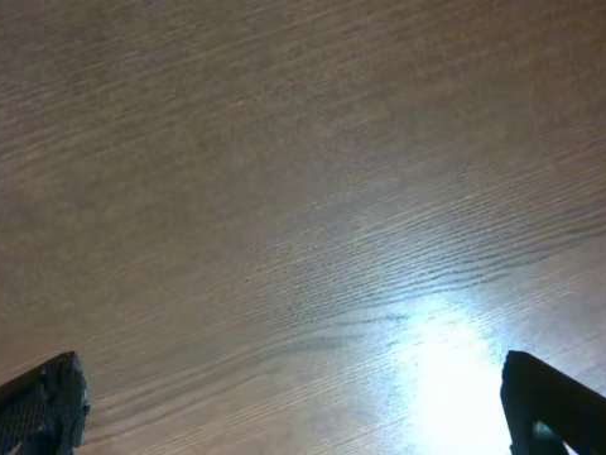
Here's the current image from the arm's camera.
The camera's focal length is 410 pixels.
Operator: At what distance from the camera does the spot at pixel (414,80) appear? A rough figure will do. Spell it out.
Robot: Twenty-six centimetres
Operator: Please tell me the depth of the spot at pixel (428,63) as seen from the camera. A rough figure will do. Spell it out.
Robot: Twenty-five centimetres
Operator: How far away does the spot at pixel (559,327) sit from the point where this was shot? A rough figure will do. Spell it out.
Robot: Thirty-one centimetres
Operator: Kindly provide the distance between the spot at pixel (229,387) and the spot at pixel (559,327). A rough figure will do. Spell it out.
Robot: Twenty-four centimetres
Operator: Camera-to-spot at pixel (1,351) range? A rough figure will do. Spell it out.
Robot: Twenty-four centimetres
